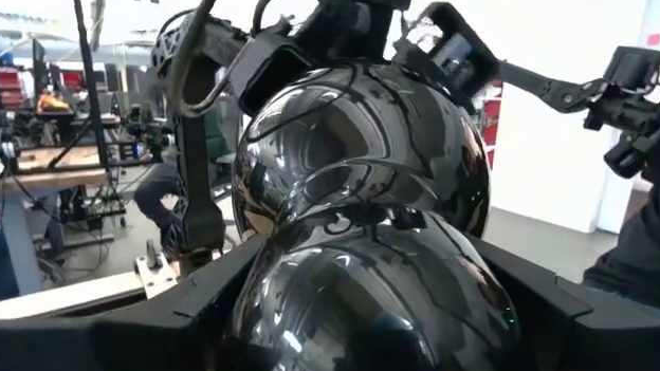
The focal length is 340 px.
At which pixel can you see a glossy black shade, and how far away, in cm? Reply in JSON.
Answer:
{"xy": [354, 177], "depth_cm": 9.8}

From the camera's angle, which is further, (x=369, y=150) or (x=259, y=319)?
(x=369, y=150)

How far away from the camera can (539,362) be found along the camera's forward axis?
7.0 centimetres

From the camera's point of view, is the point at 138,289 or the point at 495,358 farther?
the point at 138,289

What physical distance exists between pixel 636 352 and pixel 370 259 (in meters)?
0.04

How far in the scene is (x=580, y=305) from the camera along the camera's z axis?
6.2 centimetres

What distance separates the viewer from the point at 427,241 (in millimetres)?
74

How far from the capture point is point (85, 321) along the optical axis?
0.04m

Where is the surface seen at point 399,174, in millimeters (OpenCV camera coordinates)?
(20, -3, 98)

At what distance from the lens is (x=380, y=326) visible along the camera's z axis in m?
0.06

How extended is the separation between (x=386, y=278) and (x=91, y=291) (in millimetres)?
656

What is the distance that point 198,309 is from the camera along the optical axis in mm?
65

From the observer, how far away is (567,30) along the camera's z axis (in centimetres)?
255.4

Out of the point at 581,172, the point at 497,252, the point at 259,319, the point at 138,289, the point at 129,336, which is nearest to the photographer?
the point at 129,336

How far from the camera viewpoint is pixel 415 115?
10.9 cm

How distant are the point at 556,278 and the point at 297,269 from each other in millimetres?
56

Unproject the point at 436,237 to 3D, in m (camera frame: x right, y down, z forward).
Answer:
(0.024, 0.012, 0.076)

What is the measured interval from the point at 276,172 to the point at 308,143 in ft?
0.05
